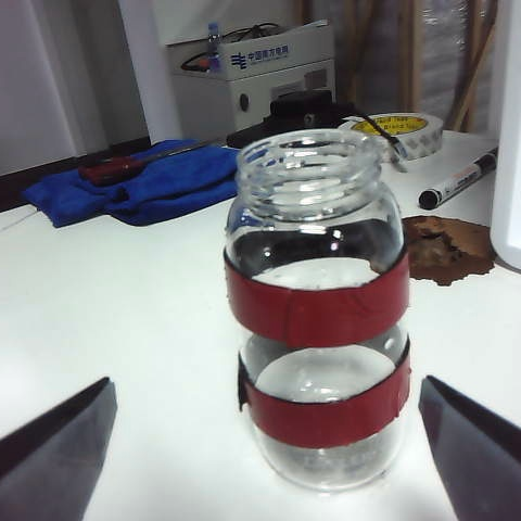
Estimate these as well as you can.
To line up with the bottle at (x=319, y=315), the gripper must shift right.
Projected onto the approach axis, the distance from the fingertips to the bottle at (x=319, y=315) comes to 0.05m.
